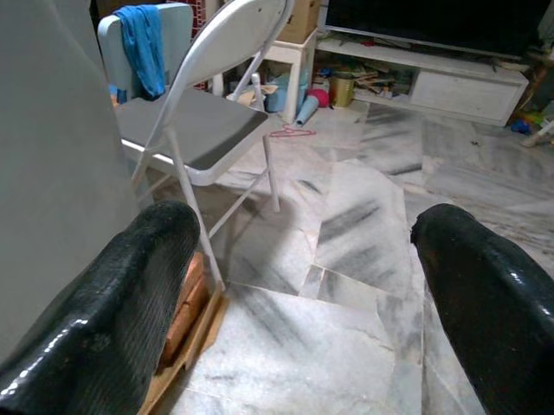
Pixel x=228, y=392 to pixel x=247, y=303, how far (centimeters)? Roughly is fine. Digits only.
25
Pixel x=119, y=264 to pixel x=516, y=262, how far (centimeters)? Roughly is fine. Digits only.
8
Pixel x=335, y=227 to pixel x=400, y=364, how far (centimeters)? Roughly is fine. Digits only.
52
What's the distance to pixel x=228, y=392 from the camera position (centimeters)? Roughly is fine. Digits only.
82
